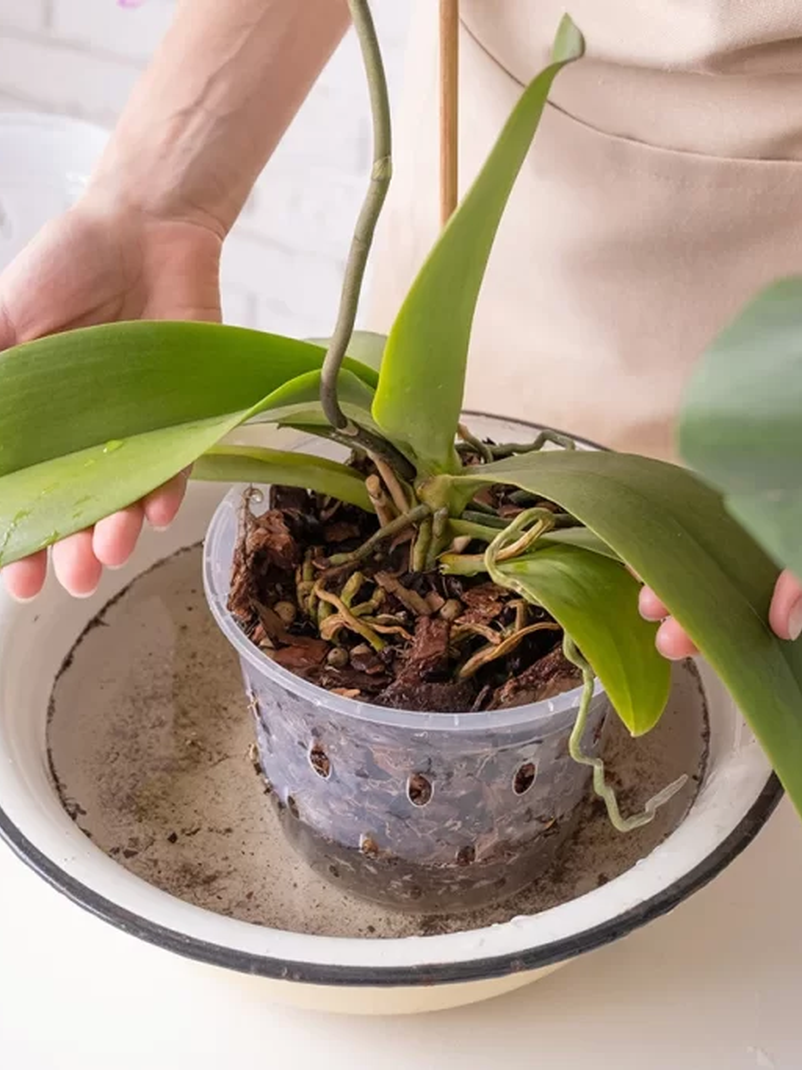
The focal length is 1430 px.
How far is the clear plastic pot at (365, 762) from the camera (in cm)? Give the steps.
Edge pixels: (203, 585), (580, 822)
Physical size ≈ 17.7 cm
Apparent size = √((580 - 203)² + (822 - 585)²) = 445 px
Distance = focal length · physical size / apparent size = 1430 · 17.7 / 445 = 56.9 cm
